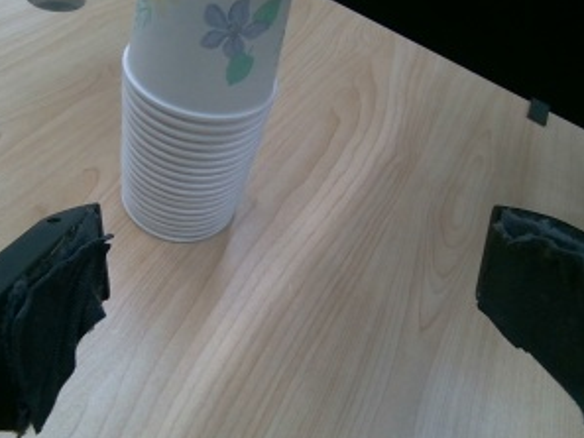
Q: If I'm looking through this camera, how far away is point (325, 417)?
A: 8 in
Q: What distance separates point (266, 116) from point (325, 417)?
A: 6 in
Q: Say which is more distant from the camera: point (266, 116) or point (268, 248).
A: Point (268, 248)
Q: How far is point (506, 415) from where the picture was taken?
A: 10 in
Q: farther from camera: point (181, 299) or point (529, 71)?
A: Point (529, 71)
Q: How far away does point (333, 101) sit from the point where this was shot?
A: 15 in
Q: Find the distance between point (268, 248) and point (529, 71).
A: 18 in
